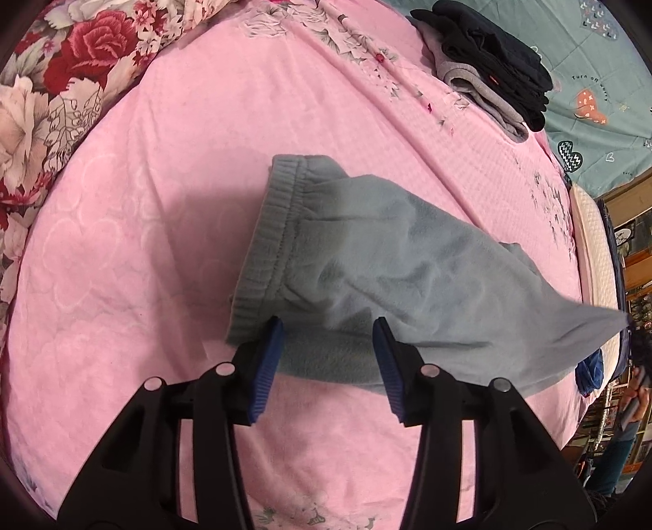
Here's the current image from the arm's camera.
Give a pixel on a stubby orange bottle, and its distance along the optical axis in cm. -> I'd need a view that shows the stubby orange bottle, and this one doesn't.
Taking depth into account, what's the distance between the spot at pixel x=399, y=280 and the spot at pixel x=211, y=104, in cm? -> Looks like 18.4 cm.
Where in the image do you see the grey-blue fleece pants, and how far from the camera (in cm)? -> x=367, y=261, 13.7 cm
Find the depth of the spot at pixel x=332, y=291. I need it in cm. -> Its depth is about 12.5 cm.
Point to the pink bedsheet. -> x=163, y=245
